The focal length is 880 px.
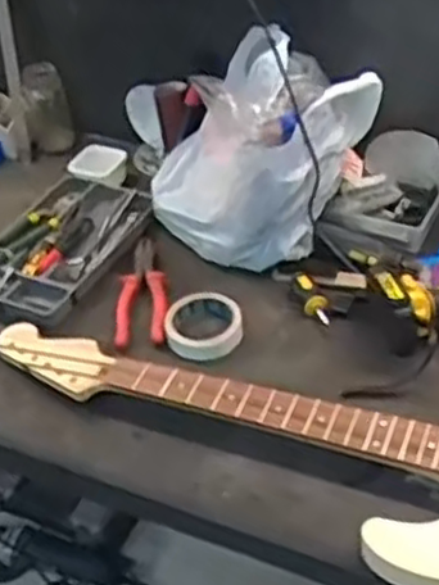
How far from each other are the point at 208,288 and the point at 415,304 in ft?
0.995

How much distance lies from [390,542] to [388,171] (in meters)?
0.573

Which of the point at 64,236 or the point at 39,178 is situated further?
the point at 39,178

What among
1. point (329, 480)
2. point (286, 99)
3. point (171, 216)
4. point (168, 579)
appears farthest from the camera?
point (168, 579)

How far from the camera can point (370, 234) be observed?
1158 millimetres

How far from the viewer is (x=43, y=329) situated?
3.761ft

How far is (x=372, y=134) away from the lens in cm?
118.3

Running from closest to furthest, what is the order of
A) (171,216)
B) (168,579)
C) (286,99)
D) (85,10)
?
(286,99)
(171,216)
(85,10)
(168,579)

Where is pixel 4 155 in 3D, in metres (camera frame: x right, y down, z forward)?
(-0.352, -0.225, 1.456)

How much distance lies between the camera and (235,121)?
3.378ft

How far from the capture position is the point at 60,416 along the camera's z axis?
1.020 meters

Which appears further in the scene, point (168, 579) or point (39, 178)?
point (168, 579)

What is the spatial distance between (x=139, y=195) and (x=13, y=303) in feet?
0.866

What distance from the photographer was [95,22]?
1.377 meters

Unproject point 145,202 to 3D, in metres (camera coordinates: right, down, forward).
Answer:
(-0.108, -0.134, 1.301)

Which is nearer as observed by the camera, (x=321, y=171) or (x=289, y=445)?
(x=289, y=445)

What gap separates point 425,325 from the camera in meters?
0.991

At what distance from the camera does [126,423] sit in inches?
39.42

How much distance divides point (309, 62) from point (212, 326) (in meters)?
0.352

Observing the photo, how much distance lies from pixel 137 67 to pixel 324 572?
848mm

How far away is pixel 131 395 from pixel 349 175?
16.54 inches

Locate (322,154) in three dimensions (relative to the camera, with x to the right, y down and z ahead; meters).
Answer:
(0.129, -0.172, 1.088)

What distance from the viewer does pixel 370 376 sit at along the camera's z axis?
1.017 metres
